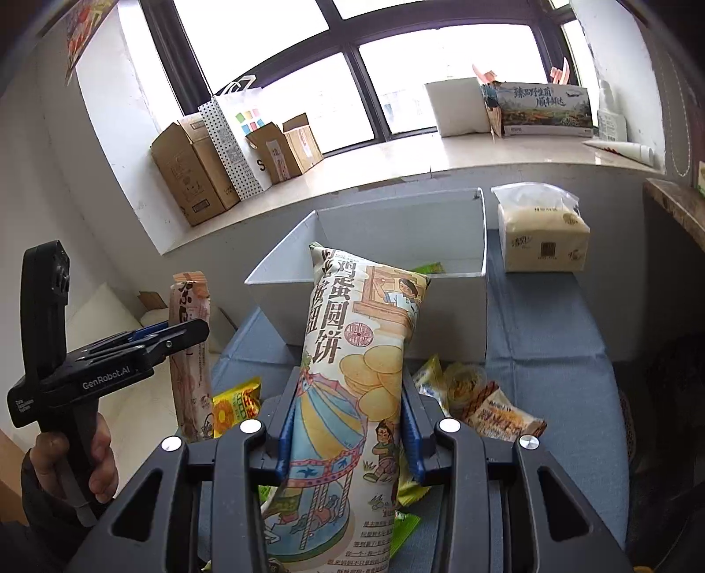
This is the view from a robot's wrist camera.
Question: What distance is the tissue pack from the camera at in meters? Use a full sentence. If something is missing from the image, reply "absent".
Answer: The tissue pack sits 0.290 metres from the camera.

Question: Point to a blue-covered table, then give the depth in meters. If something is missing from the image, reply "absent".
Answer: [551, 352], 0.236 metres

Question: Can the camera see the open white box right now? Return a boolean.
Answer: true

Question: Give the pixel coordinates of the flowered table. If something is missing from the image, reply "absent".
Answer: absent

